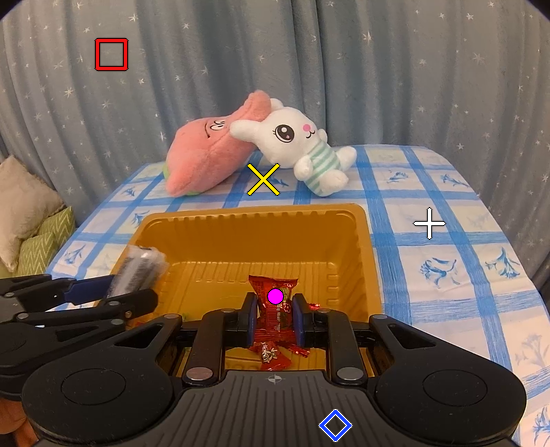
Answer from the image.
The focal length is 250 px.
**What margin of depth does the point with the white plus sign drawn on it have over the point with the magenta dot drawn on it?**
Approx. 18.1cm.

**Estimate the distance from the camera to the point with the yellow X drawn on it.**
Approx. 46.9cm.

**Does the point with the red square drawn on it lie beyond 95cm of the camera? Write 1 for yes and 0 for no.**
0

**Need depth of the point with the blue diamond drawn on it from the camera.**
Approx. 4.0cm.

